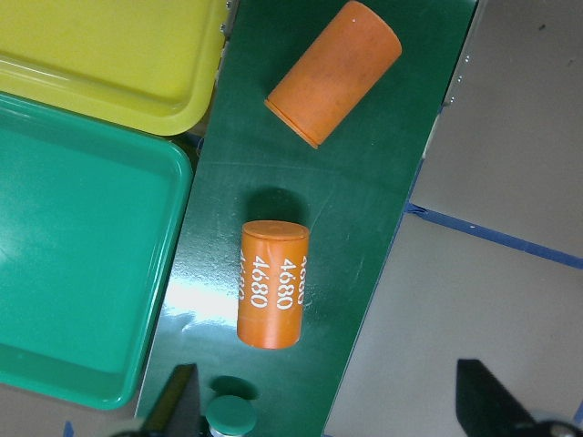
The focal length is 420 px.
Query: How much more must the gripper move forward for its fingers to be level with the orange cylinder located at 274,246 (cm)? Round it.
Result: Looks like 11 cm.
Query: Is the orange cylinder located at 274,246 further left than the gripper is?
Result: Yes.
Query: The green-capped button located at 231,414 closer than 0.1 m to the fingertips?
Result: No.
